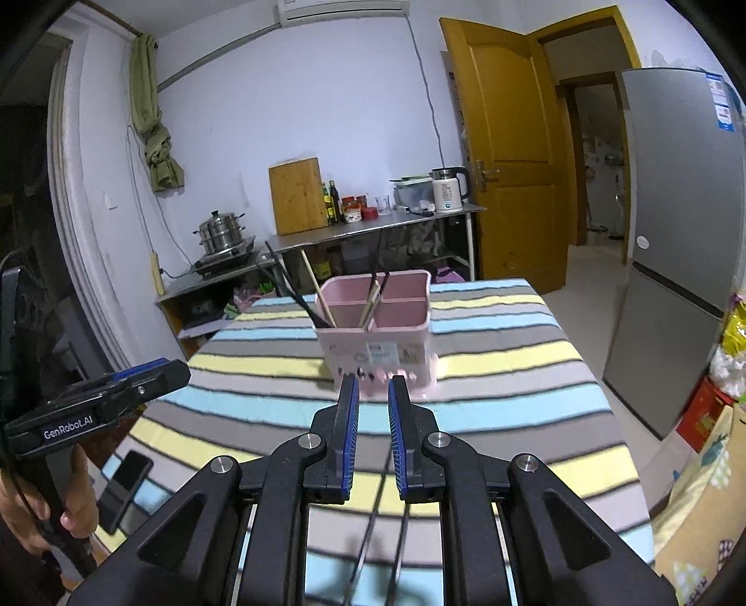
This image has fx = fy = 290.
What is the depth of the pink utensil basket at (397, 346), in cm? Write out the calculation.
Real span ~ 13.8 cm
Edges: (318, 338), (429, 329)
Span in pixels = sqrt((429 - 318)**2 + (338 - 329)**2) = 111 px
Distance = focal length * real span / span in pixels = 290 * 13.8 / 111 = 36.1 cm
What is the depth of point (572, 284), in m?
1.922
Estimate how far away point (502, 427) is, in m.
0.285
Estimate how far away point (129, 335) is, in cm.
99.3
